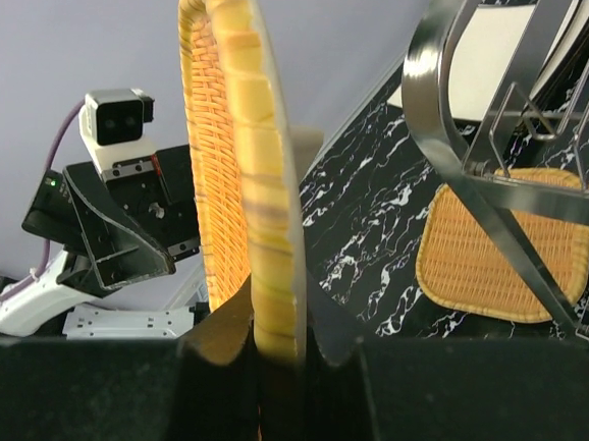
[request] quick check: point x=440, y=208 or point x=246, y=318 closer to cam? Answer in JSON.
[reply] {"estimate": "point x=246, y=318"}
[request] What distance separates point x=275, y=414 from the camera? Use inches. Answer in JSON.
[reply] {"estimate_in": 3.4}
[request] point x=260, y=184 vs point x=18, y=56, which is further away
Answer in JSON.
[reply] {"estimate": "point x=18, y=56"}
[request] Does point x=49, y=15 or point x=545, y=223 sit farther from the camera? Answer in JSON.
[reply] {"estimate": "point x=49, y=15"}
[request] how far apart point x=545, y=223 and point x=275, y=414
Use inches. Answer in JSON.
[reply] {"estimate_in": 19.7}
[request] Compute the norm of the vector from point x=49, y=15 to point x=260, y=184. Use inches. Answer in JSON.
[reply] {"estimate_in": 28.2}
